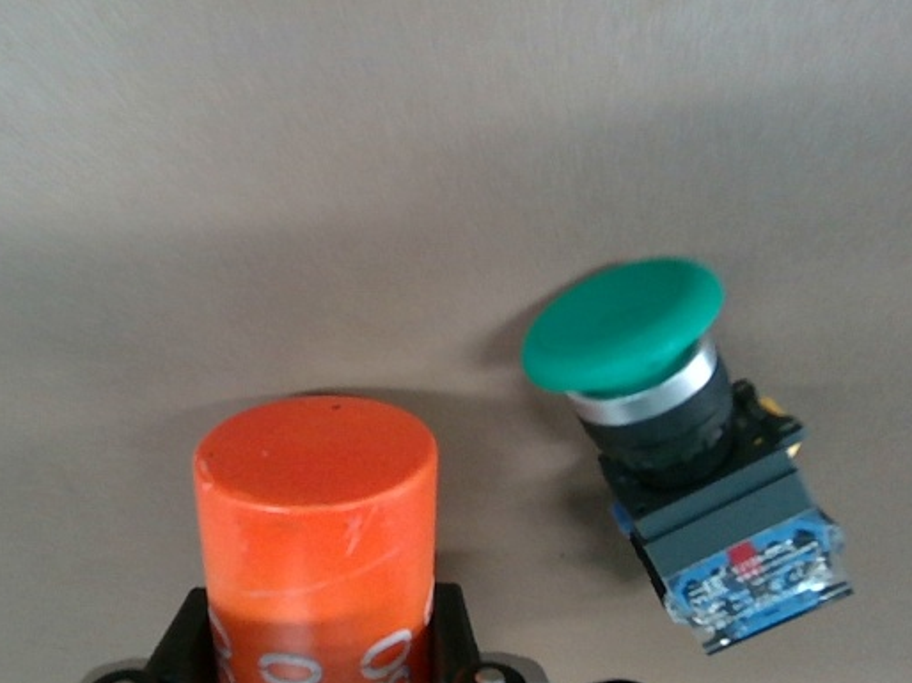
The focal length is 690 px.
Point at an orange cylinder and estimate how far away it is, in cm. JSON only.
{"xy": [314, 486], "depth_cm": 12.1}
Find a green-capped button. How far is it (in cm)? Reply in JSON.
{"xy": [621, 329], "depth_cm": 13.0}
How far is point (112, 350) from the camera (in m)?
0.15
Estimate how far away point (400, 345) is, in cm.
15.1
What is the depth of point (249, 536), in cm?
11.9
